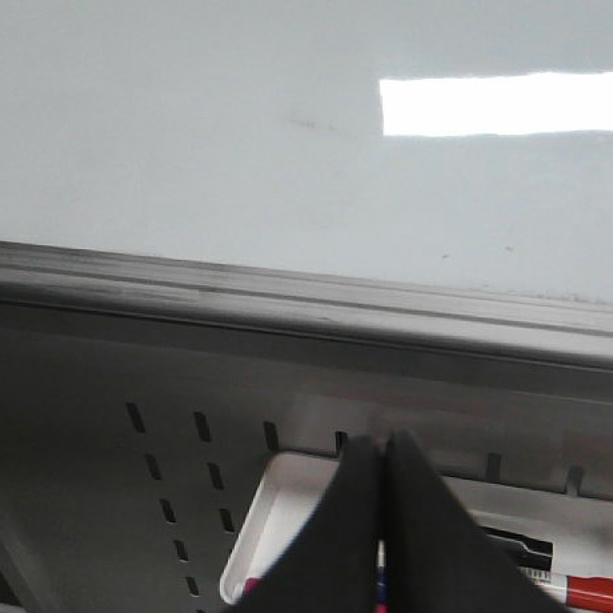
The side of the gripper that the whiteboard at <220, 145> is on is the left.
Pointing the TCP at the whiteboard at <220, 145> means moving it in the image up.
To be level with the whiteboard at <220, 145>, the gripper must still advance one hundred sixty-seven millimetres.
